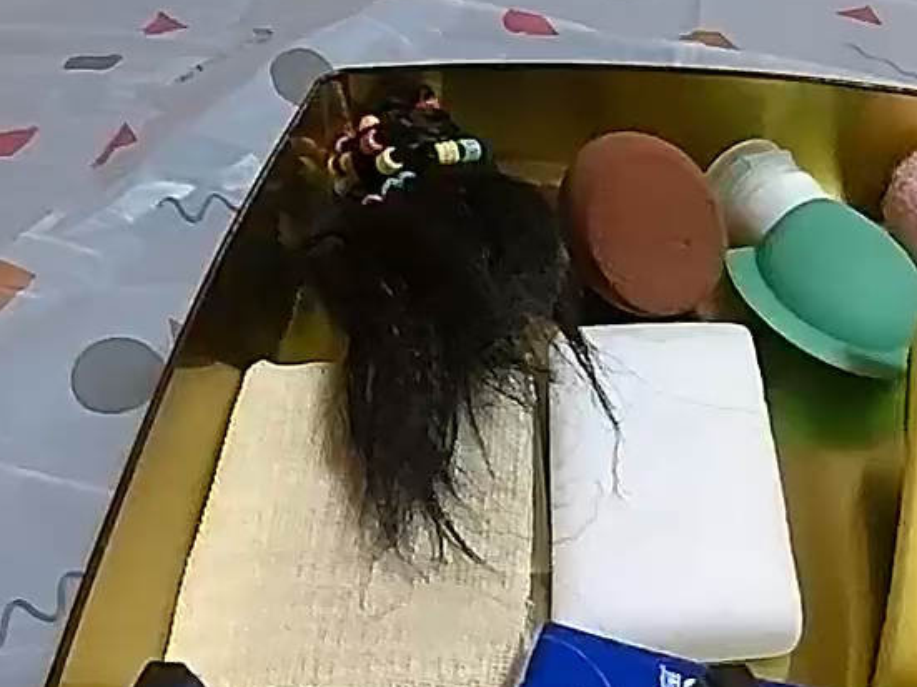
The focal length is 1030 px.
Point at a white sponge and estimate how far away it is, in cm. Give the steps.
Location: (674, 483)
Edge pixels: (550, 493), (783, 493)
Apparent size = 783 − 550 = 233 px
Actual size ≈ 5.8 cm
Distance = focal length × actual size ÷ apparent size = 1030 × 5.8 ÷ 233 = 25.6 cm
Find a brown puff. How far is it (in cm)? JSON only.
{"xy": [644, 235], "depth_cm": 29.0}
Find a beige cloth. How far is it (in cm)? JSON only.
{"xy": [330, 593], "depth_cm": 23.7}
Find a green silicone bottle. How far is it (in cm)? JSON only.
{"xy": [812, 286], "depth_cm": 27.7}
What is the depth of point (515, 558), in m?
0.24
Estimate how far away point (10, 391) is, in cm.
30.8
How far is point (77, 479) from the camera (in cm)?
28.4
